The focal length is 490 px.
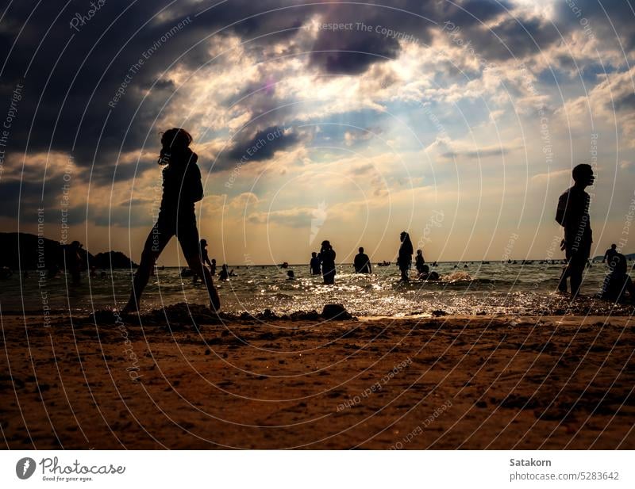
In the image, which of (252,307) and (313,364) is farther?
(252,307)

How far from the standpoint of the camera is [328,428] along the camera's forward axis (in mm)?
3350

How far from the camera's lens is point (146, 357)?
5.58 meters

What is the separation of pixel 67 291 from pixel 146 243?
29.8 feet

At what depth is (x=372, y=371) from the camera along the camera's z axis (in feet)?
16.2

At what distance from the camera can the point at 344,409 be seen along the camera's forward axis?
372cm

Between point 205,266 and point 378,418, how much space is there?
5.65 m

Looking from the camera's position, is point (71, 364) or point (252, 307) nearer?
point (71, 364)

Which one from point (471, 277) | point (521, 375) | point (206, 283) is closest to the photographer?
point (521, 375)

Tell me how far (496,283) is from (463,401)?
17207 millimetres

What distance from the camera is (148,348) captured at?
610cm

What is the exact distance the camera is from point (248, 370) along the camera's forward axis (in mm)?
4992

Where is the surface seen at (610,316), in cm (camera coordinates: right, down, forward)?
(534, 132, 895)

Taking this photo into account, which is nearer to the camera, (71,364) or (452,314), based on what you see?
(71,364)

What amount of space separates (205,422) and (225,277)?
25769 mm

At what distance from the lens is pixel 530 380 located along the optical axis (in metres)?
4.47

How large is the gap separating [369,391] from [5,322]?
717cm

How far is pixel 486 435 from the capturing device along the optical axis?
10.6 feet

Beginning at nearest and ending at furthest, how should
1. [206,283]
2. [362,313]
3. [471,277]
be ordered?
[206,283]
[362,313]
[471,277]

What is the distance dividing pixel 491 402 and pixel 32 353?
16.2 feet

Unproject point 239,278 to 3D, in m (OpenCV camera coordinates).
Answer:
(-5.52, 2.41, 34.72)

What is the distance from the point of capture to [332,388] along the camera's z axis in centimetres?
429

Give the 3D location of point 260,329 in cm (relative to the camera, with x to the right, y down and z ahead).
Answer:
(-94, 141, 815)
